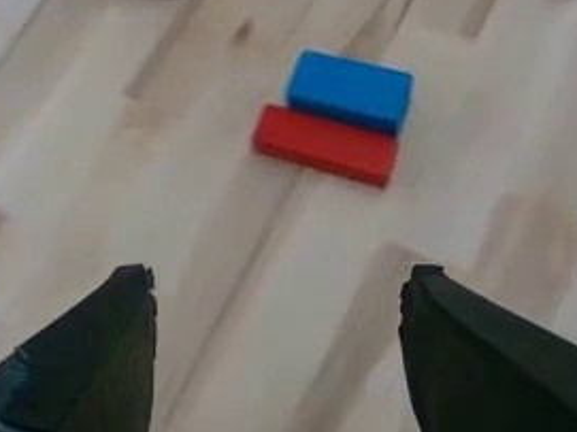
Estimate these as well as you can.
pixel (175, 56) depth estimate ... 16.2 inches
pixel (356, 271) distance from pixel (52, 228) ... 6.7 inches
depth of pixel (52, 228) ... 15.0 inches
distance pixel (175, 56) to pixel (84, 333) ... 14.0 inches
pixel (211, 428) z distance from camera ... 13.2 inches
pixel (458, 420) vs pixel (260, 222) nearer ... pixel (458, 420)
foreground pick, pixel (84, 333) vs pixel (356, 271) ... pixel (84, 333)
